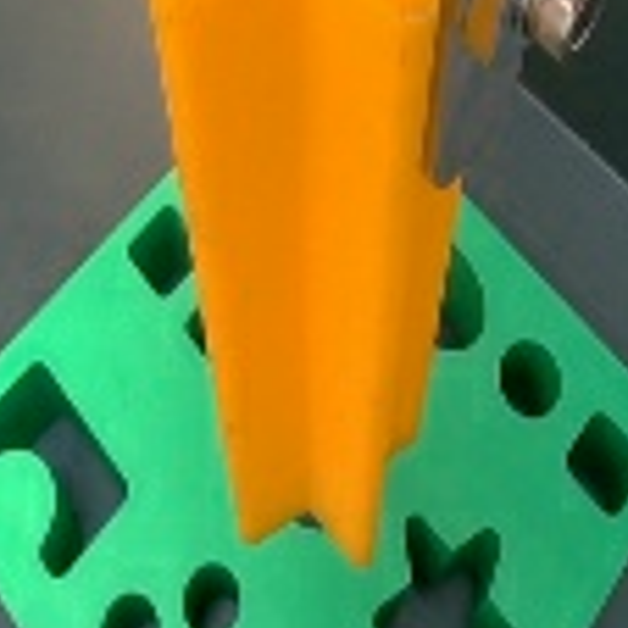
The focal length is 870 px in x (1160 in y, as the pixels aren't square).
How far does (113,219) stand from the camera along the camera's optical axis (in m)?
0.449

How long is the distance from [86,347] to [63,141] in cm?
12.5

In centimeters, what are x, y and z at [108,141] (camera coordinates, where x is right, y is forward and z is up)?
(-11.0, 46.3, 7.0)

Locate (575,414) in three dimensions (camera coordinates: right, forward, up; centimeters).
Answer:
(11.0, 36.9, -3.1)

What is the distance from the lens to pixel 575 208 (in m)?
0.457

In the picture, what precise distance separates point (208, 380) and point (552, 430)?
14.5 cm

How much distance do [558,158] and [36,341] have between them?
277 mm

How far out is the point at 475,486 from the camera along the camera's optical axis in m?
0.358

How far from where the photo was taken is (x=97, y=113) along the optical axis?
1.536ft

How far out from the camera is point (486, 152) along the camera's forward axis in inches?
18.39

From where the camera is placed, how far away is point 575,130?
0.471 m

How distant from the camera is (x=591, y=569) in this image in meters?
0.350

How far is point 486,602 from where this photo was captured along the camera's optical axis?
0.352 m

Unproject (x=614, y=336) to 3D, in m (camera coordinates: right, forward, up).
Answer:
(0.150, 0.434, -0.008)

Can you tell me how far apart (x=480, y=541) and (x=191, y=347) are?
135 millimetres

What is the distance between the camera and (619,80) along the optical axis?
0.438 meters
